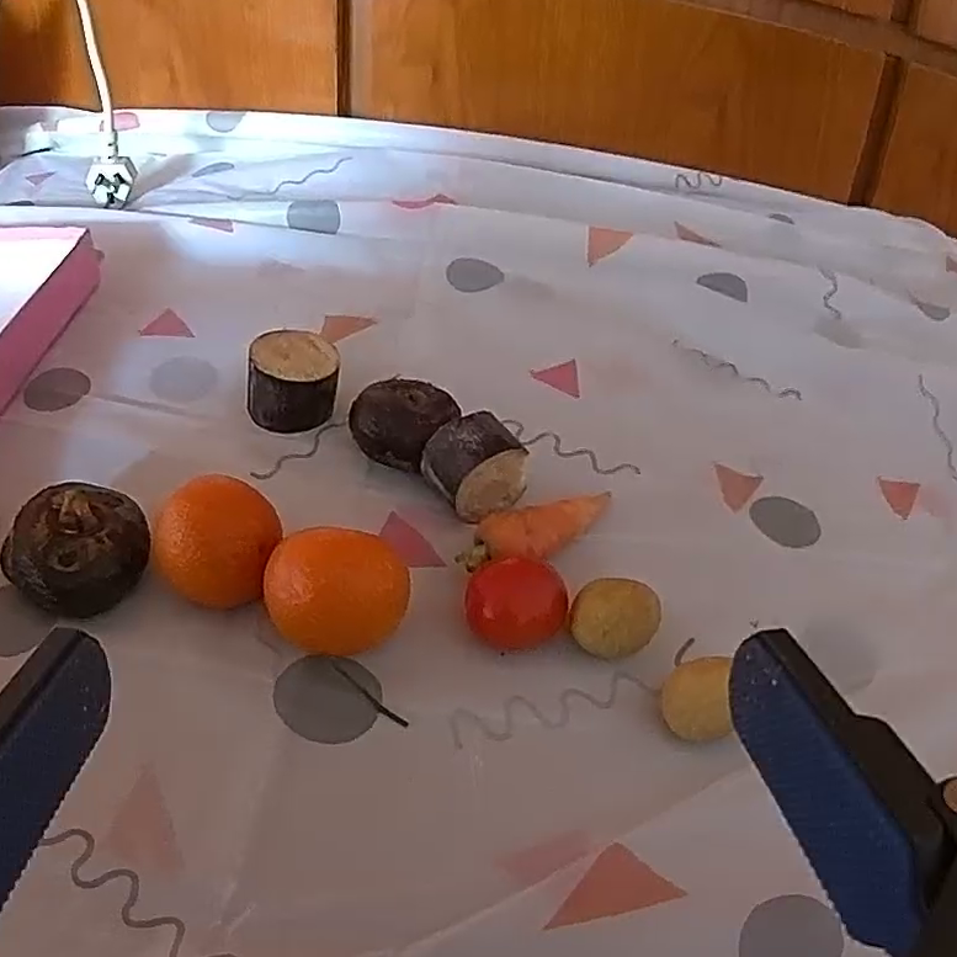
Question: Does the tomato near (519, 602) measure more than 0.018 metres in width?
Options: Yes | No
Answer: Yes

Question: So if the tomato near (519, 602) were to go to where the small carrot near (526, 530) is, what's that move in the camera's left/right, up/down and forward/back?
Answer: Right by 0.005 metres, up by 0.017 metres, forward by 0.025 metres

